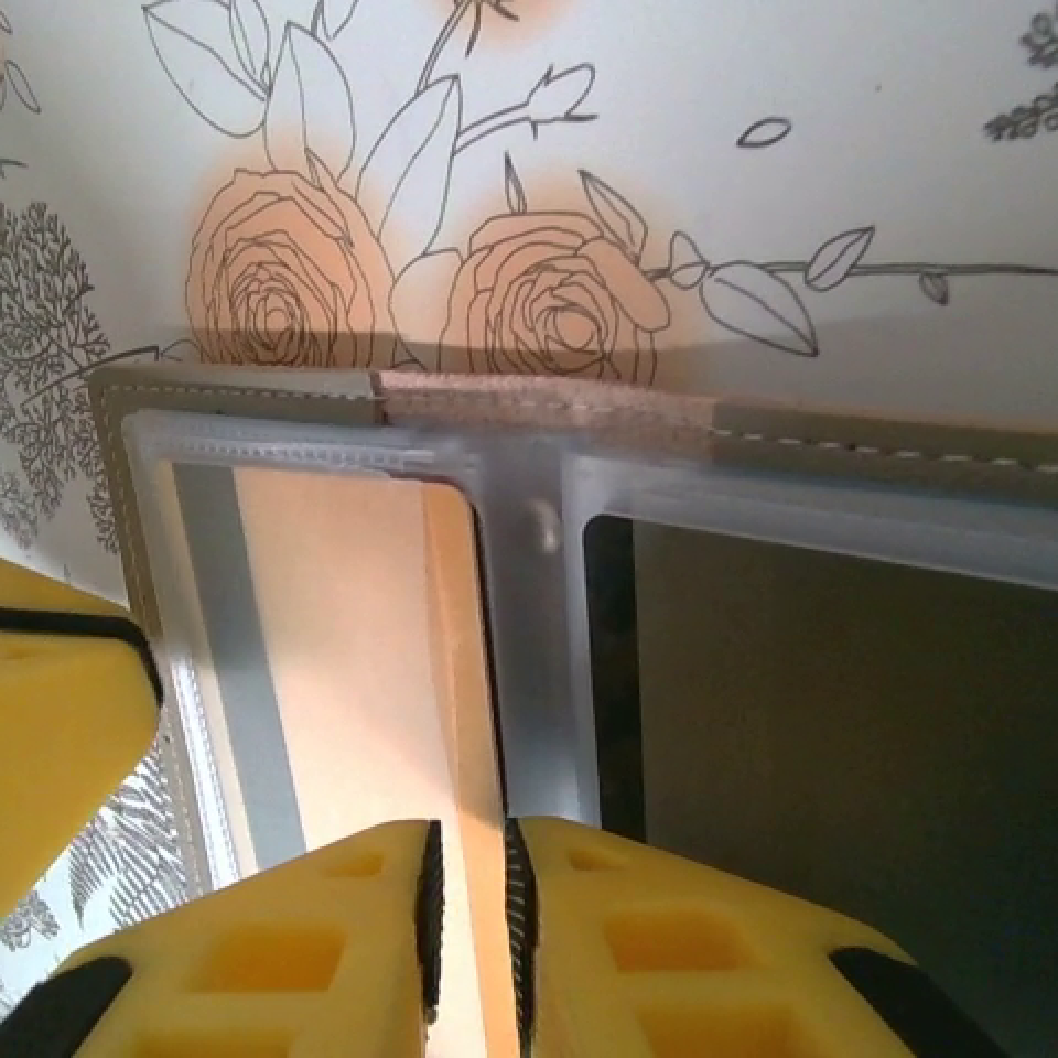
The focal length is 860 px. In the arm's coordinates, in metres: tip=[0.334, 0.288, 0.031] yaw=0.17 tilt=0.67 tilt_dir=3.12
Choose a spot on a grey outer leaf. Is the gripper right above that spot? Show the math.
Grey outer leaf: at (750, 298)
Where the gripper would land: (498, 835)
Gap right in the image ≈ 0.019 m
Gap up in the image ≈ 0.058 m
Image right, in the arm's axes = (cos(yaw), sin(yaw)) = (cos(0.17), sin(0.17)) = (0.986, 0.169)
Image up, in the arm's axes = (-sin(yaw), cos(yaw)) = (-0.169, 0.986)
Move = gap right × image right + gap up × image up = 0.019 × (0.986, 0.169) + 0.058 × (-0.169, 0.986) = (0.009, 0.060) m
New position = tip + move = (0.334, 0.288) + (0.009, 0.060) = (0.343, 0.348) m
Distance to move = √(0.009² + 0.060²) = 0.061 m
Lined up (within 0.02 m)? 0.061 ≥ 0.02, so no
